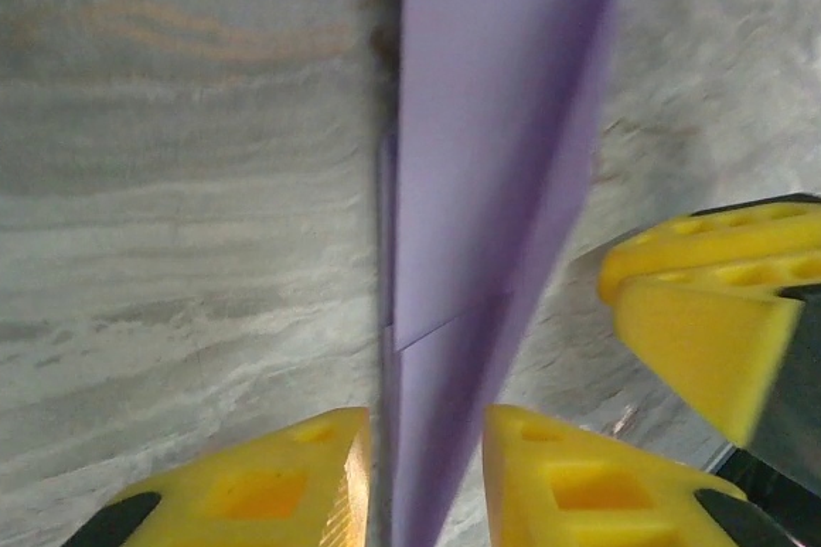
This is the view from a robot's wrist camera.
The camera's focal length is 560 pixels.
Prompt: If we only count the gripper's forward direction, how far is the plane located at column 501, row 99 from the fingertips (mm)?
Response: The axial distance from the jaws to the plane located at column 501, row 99 is 66 mm.

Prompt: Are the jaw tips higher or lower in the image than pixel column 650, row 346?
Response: The jaw tips are lower in the image.

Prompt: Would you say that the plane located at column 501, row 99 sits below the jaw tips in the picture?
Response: No.

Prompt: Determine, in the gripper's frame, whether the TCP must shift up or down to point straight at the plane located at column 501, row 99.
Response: In the gripper frame, the vertical direction toward the plane located at column 501, row 99 is up.

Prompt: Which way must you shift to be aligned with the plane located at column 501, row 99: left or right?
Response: Compared with the jaws, the plane located at column 501, row 99 is off to the right.

